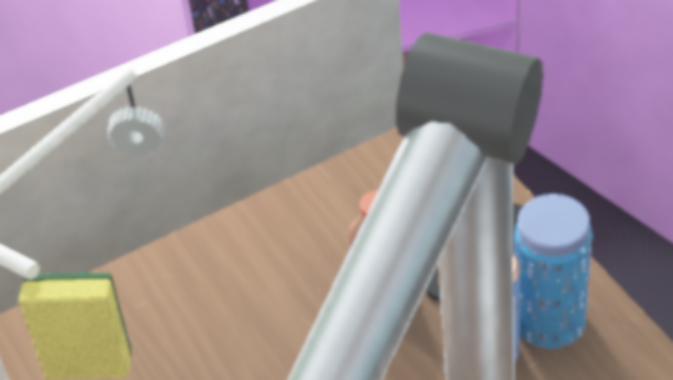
Q: quick check: the spot at (453, 102) or the gear located at (135, 131) closer to cam? Answer in a sentence.
A: Of the spot at (453, 102) and the gear located at (135, 131), the shallower in depth is the spot at (453, 102).
Q: quick check: the spot at (635, 262) or the sponge located at (77, 326) closer to cam? Answer in a sentence.
A: Of the spot at (635, 262) and the sponge located at (77, 326), the shallower in depth is the sponge located at (77, 326).
Q: quick check: the spot at (582, 306) or the spot at (10, 299) closer to cam? Answer in a sentence.
A: Of the spot at (582, 306) and the spot at (10, 299), the shallower in depth is the spot at (582, 306).
Q: quick check: the spot at (601, 213) or the spot at (530, 300) closer to cam? Answer in a sentence.
A: Of the spot at (601, 213) and the spot at (530, 300), the shallower in depth is the spot at (530, 300).
Q: quick check: the jar located at (553, 270) or the spot at (390, 284) closer to cam? Answer in a sentence.
A: Of the jar located at (553, 270) and the spot at (390, 284), the shallower in depth is the spot at (390, 284).
Q: How far from the spot at (390, 284) is the sponge located at (77, 326)? Answer in a sentence.
A: The distance from the sponge located at (77, 326) to the spot at (390, 284) is 0.40 meters.
